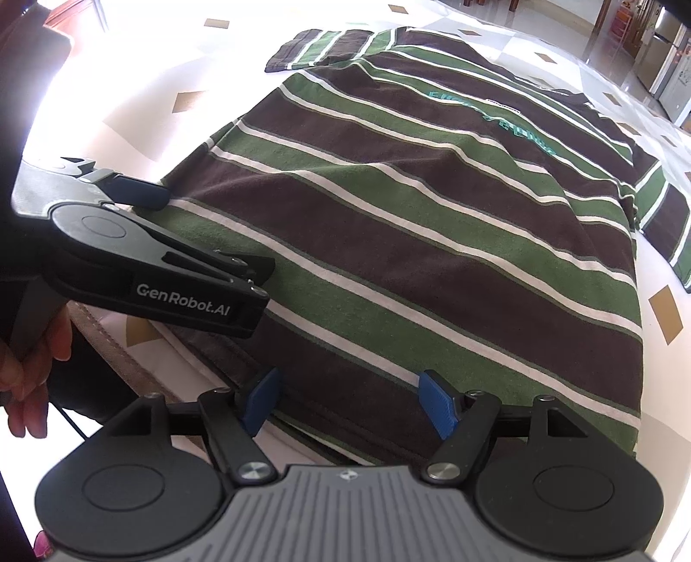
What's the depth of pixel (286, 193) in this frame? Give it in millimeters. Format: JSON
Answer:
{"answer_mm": 193}
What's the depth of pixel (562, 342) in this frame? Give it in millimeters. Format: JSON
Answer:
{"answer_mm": 157}
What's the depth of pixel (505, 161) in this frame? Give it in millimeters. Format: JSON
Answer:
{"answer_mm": 215}
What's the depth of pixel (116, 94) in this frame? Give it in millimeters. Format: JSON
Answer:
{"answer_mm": 246}
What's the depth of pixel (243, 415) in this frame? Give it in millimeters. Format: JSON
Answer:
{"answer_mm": 88}
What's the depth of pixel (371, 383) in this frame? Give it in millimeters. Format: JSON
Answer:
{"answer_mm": 155}
